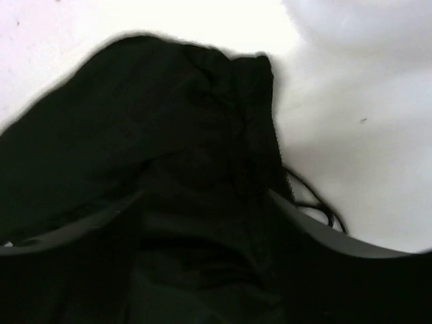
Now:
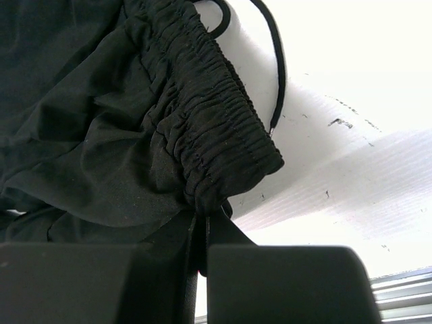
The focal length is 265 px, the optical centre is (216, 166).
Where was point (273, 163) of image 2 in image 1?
moved
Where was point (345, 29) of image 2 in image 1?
out of view
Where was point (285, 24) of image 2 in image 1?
out of view
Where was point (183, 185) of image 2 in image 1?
moved
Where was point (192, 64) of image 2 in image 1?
moved
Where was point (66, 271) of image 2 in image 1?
on the gripper
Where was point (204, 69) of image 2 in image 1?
moved
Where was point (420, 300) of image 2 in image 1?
out of view
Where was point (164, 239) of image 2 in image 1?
on the gripper
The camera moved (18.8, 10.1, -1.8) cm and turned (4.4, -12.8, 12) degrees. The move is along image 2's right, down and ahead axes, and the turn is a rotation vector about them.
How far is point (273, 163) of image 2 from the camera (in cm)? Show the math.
Same point in image 1: it moved, so can't triangulate
Estimated depth ≈ 13.1 cm
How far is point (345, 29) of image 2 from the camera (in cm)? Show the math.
Same point in image 1: out of view, so can't triangulate
Estimated depth ≈ 15.3 cm
